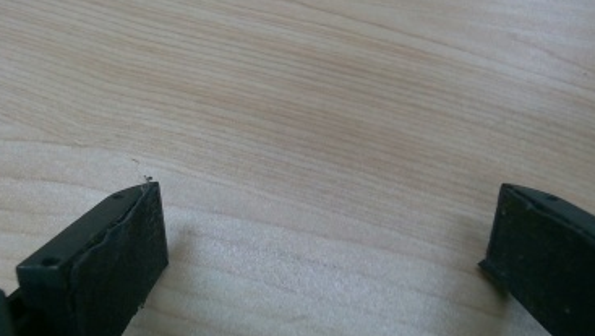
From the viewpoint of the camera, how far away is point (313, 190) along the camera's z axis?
0.107 m

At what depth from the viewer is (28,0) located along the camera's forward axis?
150 mm

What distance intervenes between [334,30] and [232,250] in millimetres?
95

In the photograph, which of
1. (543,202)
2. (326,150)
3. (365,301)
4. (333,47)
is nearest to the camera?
(543,202)

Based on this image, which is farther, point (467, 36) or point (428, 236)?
point (467, 36)

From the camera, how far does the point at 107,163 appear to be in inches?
4.40

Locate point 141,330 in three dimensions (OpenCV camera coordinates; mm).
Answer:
(-40, 41, 88)

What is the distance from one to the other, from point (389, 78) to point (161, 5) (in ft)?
0.325

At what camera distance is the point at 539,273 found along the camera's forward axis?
7.0 centimetres

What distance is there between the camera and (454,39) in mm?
139

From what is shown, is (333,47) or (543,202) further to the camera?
(333,47)

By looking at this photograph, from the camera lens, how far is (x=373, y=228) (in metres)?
0.102

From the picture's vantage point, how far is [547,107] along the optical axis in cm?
12.3

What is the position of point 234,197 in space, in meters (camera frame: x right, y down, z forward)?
(-0.019, 0.009, 0.106)

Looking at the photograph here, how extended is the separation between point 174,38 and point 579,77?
15.3cm

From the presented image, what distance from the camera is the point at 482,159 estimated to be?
4.45 inches

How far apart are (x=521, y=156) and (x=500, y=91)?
27mm

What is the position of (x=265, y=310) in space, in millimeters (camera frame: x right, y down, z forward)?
(-8, 37, 91)

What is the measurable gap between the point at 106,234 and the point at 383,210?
0.073m

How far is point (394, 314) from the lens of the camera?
3.56 inches

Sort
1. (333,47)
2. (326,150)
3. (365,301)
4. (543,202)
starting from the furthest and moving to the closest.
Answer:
(333,47) → (326,150) → (365,301) → (543,202)

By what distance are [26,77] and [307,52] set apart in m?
0.104

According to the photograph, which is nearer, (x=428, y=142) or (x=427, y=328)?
(x=427, y=328)
